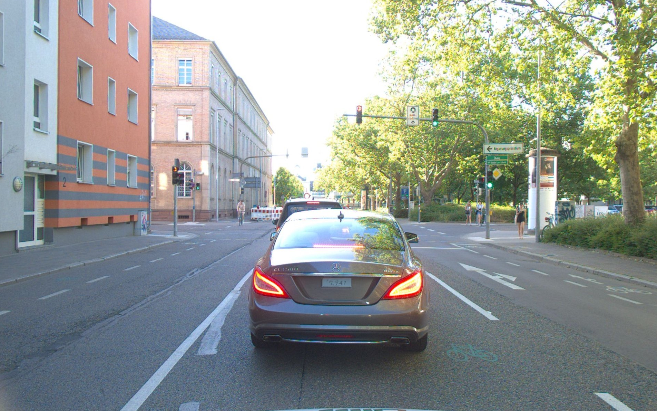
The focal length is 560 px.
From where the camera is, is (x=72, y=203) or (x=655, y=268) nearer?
(x=655, y=268)

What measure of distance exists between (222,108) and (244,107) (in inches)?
509

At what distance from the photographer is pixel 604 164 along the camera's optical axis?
20681 mm

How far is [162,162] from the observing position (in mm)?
44131

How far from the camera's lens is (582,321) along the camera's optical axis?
25.0ft

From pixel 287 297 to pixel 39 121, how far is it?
15.3m

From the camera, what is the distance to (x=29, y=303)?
8956mm

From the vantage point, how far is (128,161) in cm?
2441

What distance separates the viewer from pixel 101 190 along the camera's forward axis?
70.2 feet

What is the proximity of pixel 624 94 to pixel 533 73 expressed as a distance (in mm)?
6877

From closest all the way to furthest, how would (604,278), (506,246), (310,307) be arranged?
(310,307) → (604,278) → (506,246)

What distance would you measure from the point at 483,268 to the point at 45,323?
10001 millimetres

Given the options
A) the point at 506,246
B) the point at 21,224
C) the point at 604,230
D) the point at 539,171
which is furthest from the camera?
the point at 539,171

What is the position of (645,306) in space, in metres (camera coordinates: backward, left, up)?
(-9.06, -5.18, -1.57)

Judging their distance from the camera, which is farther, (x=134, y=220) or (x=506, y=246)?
(x=134, y=220)

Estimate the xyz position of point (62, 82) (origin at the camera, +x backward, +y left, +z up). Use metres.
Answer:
(-18.05, 8.57, 3.78)

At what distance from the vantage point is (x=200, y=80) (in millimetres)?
44209

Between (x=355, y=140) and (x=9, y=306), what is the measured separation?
66.1 metres

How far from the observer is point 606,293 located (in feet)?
33.8

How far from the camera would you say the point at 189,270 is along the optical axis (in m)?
13.3

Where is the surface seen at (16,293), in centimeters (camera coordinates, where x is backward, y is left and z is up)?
(-1005, 560, -150)

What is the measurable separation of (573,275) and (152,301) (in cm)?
960

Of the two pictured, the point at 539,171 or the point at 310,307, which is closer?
the point at 310,307
